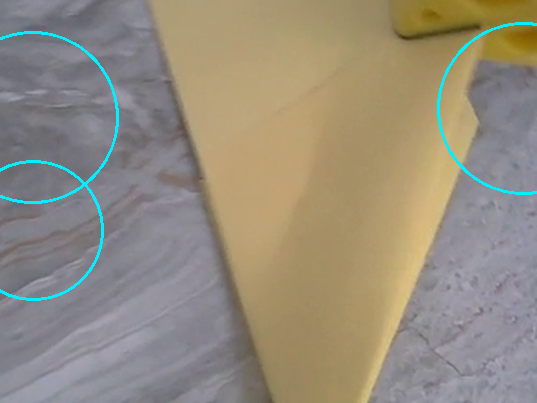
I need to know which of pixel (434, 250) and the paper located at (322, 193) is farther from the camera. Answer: Probably pixel (434, 250).
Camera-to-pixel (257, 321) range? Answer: That's 0.159 m.
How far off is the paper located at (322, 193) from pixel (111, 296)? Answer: 0.058 m
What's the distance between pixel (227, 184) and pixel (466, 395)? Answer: It comes to 0.083 m.
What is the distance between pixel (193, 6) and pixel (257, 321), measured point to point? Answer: Roughly 0.097 m.
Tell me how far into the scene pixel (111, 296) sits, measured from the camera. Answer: Around 0.159 m.
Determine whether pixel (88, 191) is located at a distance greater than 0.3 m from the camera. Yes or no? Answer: No
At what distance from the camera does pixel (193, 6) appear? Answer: Looks like 0.194 m.
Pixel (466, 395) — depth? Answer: 0.172 m.
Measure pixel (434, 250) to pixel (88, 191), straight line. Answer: Close to 0.098 m.
